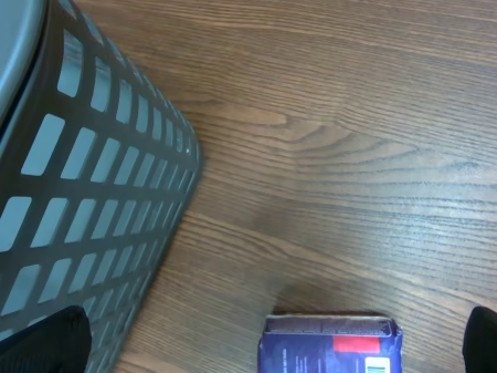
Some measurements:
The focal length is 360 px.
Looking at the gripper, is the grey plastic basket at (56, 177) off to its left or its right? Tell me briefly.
Left, I think.
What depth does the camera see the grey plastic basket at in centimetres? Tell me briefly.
The camera is 16.6 centimeters from the grey plastic basket.
